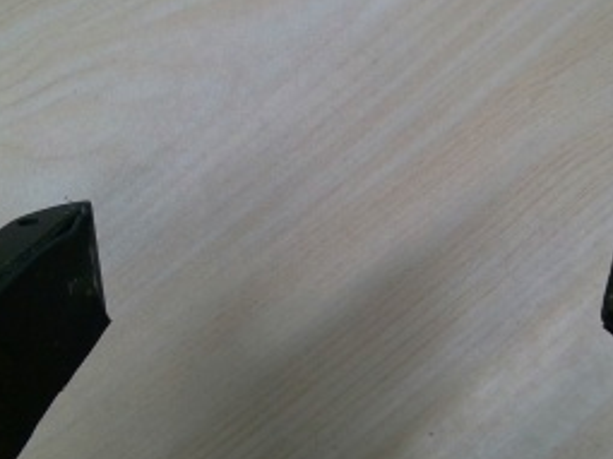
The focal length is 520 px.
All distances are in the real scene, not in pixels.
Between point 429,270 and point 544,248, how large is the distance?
0.033 m

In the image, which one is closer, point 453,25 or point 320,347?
point 320,347

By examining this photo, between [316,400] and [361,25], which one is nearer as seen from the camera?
[316,400]

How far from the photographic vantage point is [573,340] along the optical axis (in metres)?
0.135

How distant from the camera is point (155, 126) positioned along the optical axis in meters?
0.140

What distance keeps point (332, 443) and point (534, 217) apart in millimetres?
80

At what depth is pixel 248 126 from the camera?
14.2 centimetres

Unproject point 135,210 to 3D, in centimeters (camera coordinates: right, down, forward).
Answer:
(-4.4, -0.5, 13.5)

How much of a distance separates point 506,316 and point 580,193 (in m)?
0.042

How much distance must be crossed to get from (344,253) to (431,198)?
0.028m

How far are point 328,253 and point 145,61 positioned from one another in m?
0.073

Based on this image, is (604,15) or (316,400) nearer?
(316,400)

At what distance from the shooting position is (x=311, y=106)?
0.144 metres

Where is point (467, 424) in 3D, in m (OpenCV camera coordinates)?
(0.040, 0.049, 0.130)

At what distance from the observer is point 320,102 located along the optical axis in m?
0.144

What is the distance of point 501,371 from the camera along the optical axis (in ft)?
0.435

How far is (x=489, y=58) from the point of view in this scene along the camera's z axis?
151mm

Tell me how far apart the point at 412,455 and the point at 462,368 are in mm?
25

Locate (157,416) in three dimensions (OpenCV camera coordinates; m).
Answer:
(-0.036, 0.045, 0.126)

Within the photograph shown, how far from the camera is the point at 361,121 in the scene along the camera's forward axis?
0.144 metres

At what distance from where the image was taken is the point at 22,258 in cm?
7.3
